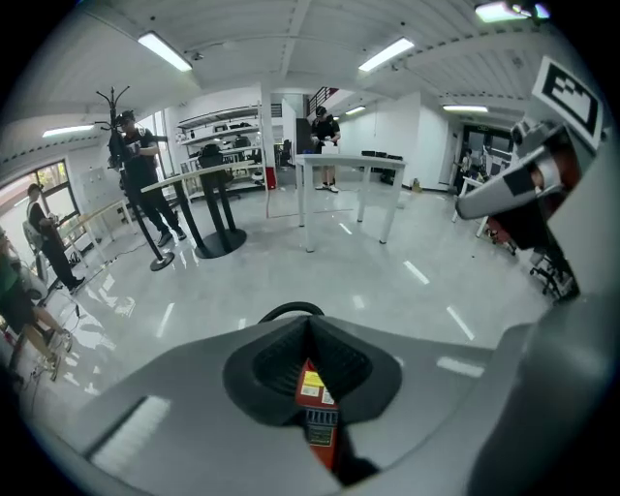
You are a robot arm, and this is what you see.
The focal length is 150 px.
In camera coordinates, the white table @ [351, 163] has a depth of seventy-nine centimetres.
How much farther the point at [236, 245] is than the point at [352, 316] from the camera: fifty-two centimetres.
In this image, the depth of the point at [294, 260] is roughly one hundred seven centimetres.
